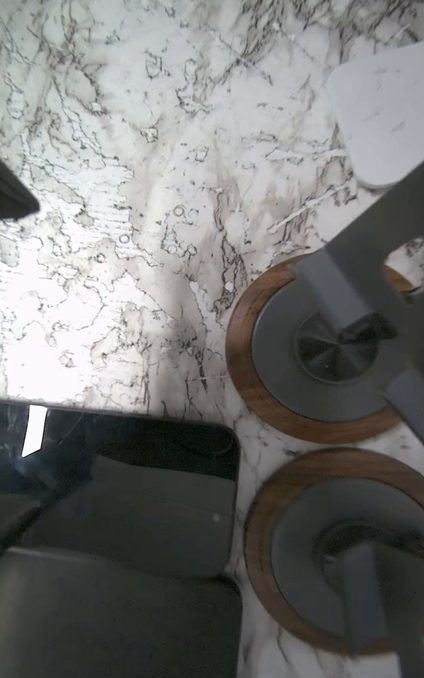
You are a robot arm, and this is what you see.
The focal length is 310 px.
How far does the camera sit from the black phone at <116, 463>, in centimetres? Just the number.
14.7
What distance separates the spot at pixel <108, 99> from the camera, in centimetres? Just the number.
17.7
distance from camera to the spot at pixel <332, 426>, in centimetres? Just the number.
14.7
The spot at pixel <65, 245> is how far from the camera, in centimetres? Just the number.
16.8
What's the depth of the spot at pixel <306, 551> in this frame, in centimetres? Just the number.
13.9
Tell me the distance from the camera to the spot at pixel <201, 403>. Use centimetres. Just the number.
15.8
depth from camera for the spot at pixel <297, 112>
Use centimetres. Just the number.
17.3
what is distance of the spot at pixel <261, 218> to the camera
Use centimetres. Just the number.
16.7
